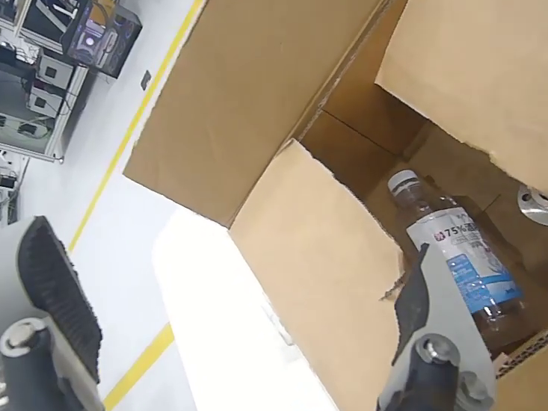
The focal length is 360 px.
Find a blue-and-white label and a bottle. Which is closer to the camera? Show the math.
Blue-and-white label: at (481, 276), depth ≈ 28.7 cm
Bottle: at (431, 217), depth ≈ 32.5 cm
Depths: 28.7 < 32.5
Closer to the camera: blue-and-white label
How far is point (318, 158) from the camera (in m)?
0.354
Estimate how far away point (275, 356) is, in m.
0.508
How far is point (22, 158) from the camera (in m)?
4.569
